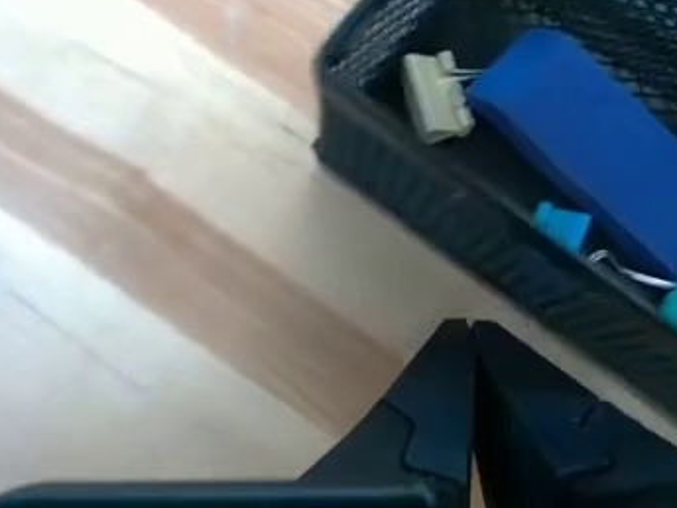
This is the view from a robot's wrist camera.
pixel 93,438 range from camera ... 10.8 cm
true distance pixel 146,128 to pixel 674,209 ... 9.9 cm
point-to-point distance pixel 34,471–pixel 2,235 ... 3.9 cm
